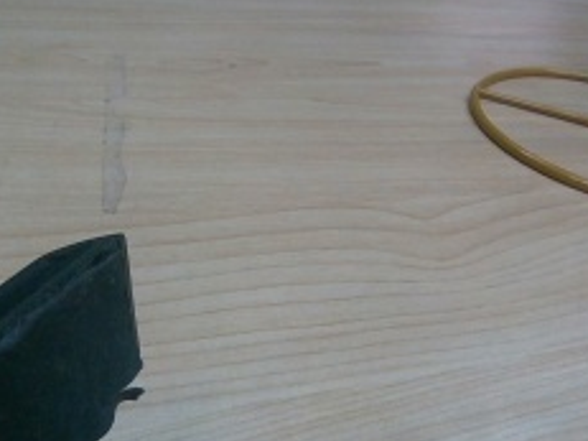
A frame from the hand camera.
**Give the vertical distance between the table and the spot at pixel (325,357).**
About 0.0 cm.

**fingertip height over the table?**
About 5.5 cm.

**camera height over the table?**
About 13.0 cm.

